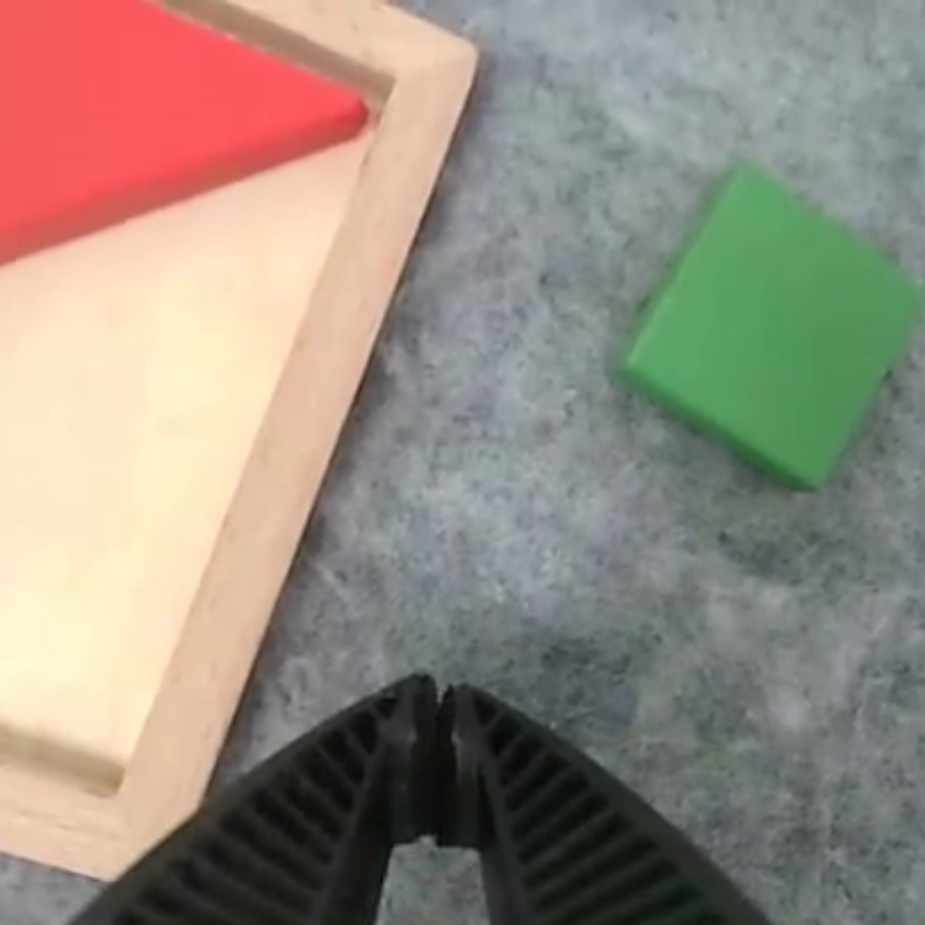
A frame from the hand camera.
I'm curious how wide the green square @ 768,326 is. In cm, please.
3.6cm

